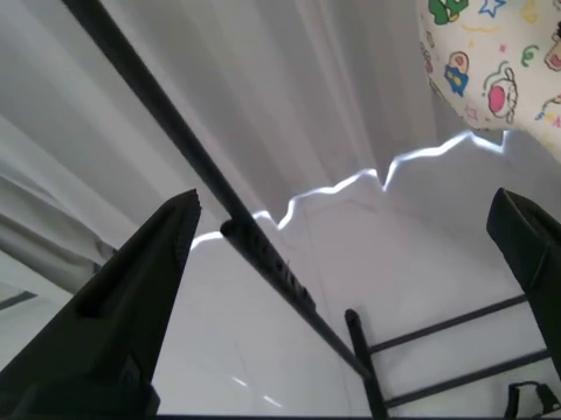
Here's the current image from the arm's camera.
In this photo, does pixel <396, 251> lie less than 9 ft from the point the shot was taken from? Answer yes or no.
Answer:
Yes
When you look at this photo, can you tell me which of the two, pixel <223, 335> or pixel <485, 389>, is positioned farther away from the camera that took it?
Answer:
Pixel <223, 335>
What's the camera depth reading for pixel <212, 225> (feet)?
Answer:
Approximately 4.8 ft
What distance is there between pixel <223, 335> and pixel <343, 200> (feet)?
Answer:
Approximately 2.0 ft
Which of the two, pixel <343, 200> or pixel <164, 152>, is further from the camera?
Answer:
Pixel <343, 200>
